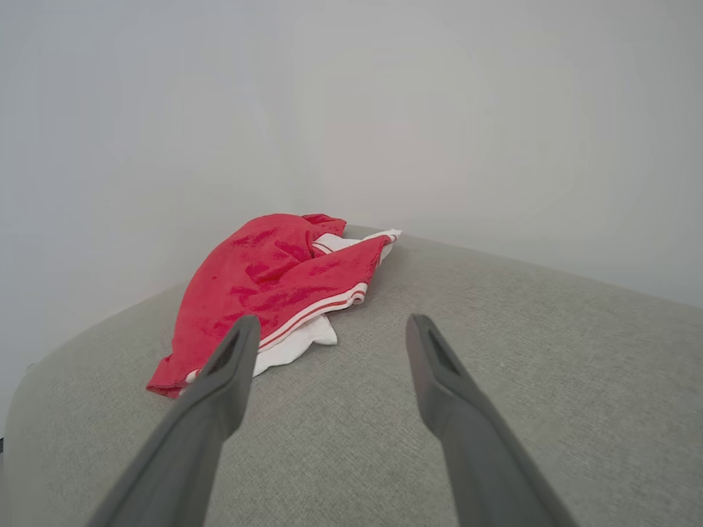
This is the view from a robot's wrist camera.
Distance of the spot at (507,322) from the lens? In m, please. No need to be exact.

0.31

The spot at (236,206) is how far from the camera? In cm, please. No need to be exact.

95

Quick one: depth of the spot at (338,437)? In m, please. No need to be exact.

0.24

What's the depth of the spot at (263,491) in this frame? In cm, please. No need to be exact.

22

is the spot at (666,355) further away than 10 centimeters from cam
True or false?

true

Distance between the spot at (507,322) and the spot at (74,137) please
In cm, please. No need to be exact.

82

